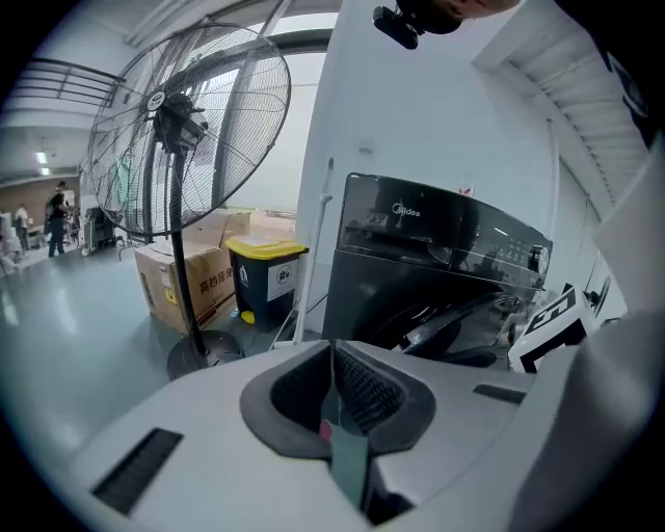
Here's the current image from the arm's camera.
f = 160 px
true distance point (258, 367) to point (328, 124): 1232 mm
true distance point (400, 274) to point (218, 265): 1122 mm
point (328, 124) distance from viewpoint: 838 mm
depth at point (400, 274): 265 mm
